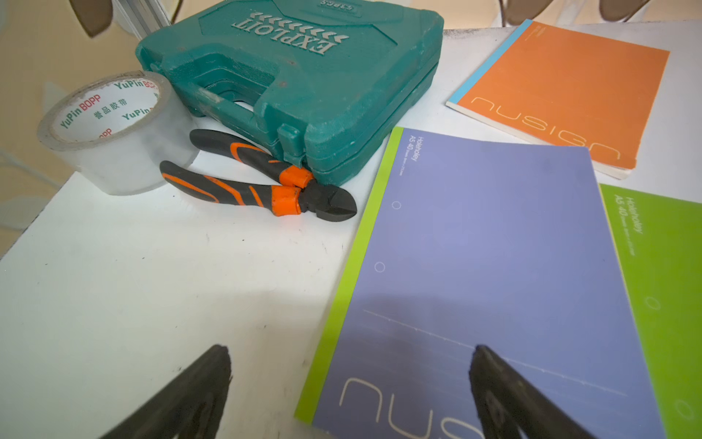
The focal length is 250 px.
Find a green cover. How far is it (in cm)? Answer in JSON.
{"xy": [308, 401], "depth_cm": 12.1}
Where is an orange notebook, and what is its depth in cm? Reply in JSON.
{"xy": [564, 87], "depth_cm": 24.4}
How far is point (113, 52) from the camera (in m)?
0.322
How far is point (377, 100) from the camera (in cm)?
16.9
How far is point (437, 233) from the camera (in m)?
0.167
